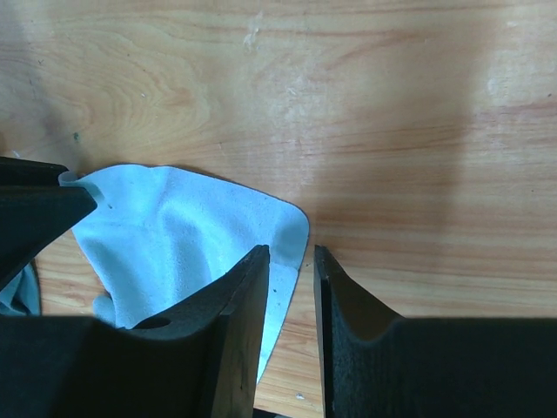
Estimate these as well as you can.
Operator: I'm wondering how far pixel (428, 156) is from pixel (182, 80). [centimetres]
Robot: 9.3
Operator: Depth comparison between pixel (257, 153) and pixel (215, 388): which is farther?
Robot: pixel (257, 153)
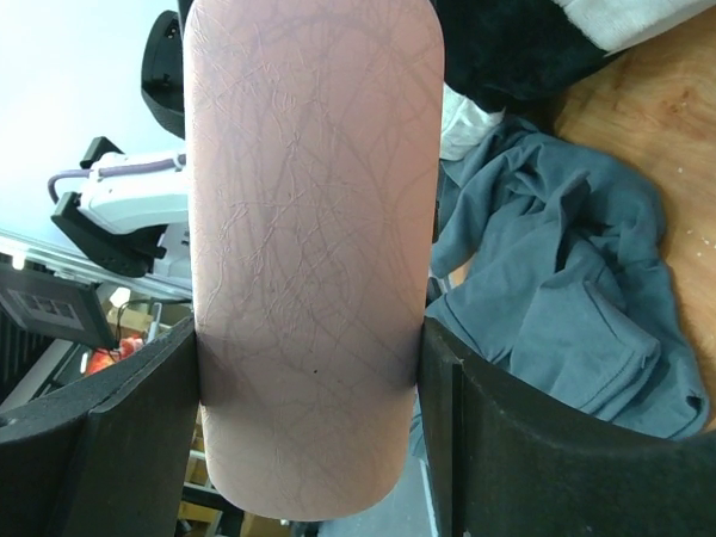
Operator: I'm wondering how far pixel (343, 394) is from pixel (144, 199). [centimetres]
Robot: 35.7
Operator: Depth comparison between pixel (144, 199) and pixel (172, 106): which is farther?
Robot: pixel (144, 199)
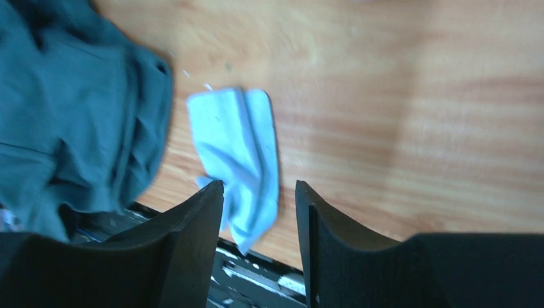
Operator: I'm wondering how far pixel (390, 122) is from pixel (435, 135). [centimetres]
Robot: 2.7
Operator: Depth comparison between pixel (390, 122) and pixel (38, 213): which is farther?
Robot: pixel (38, 213)
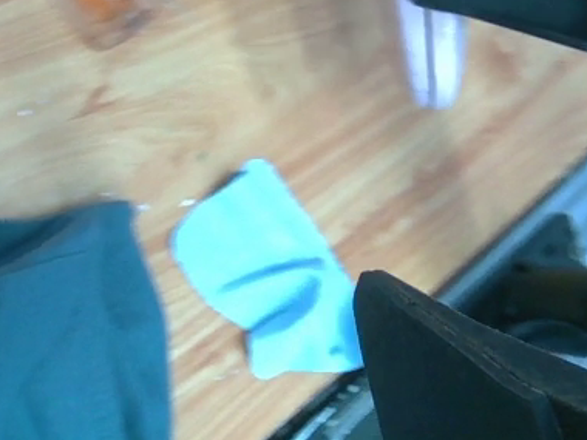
Operator: I'm wondering how far pixel (542, 6) is from pixel (271, 65). [centimetres]
Robot: 14.3
Operator: Depth comparison between pixel (542, 6) and pixel (288, 292): which is farther?
Robot: pixel (288, 292)
